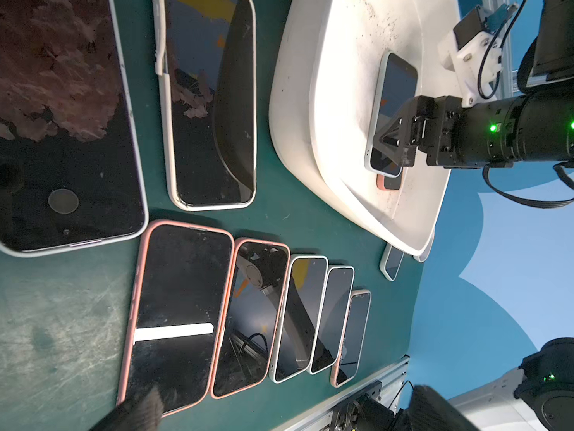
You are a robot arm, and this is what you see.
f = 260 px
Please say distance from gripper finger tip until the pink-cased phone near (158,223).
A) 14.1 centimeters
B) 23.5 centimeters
A)
